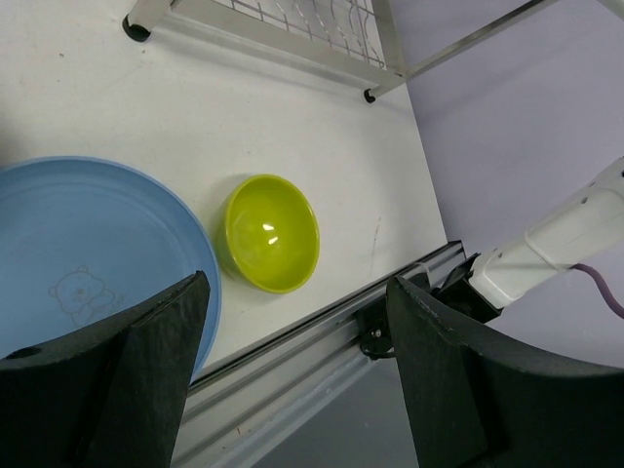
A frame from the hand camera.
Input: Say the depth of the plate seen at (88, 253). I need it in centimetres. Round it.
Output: approx. 28 cm
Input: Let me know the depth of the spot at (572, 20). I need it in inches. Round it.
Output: approx. 24 in
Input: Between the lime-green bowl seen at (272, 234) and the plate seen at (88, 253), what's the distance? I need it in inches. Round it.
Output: approx. 7 in
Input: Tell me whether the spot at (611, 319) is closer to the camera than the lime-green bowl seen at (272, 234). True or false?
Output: false
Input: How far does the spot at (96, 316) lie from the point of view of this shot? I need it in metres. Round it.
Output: approx. 0.28 m
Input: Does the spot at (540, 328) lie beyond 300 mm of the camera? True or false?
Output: true
